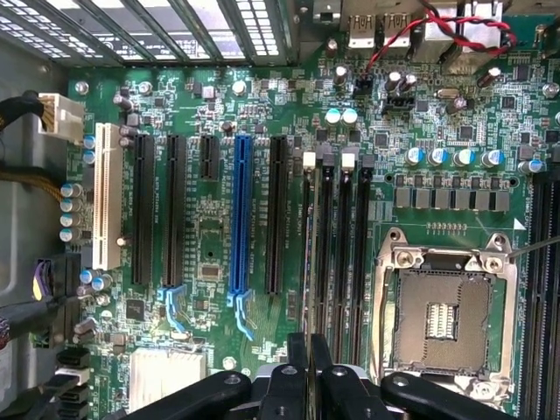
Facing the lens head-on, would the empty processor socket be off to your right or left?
Left
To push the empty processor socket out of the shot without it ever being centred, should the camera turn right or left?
Left
